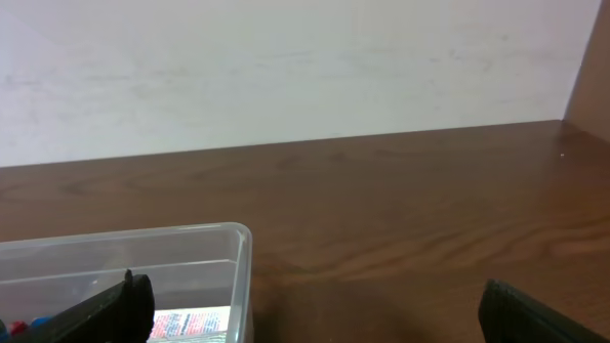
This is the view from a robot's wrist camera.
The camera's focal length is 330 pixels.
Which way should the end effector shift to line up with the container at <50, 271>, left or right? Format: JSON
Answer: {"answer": "left"}
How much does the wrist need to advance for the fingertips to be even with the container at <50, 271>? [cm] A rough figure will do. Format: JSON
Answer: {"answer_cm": 15}
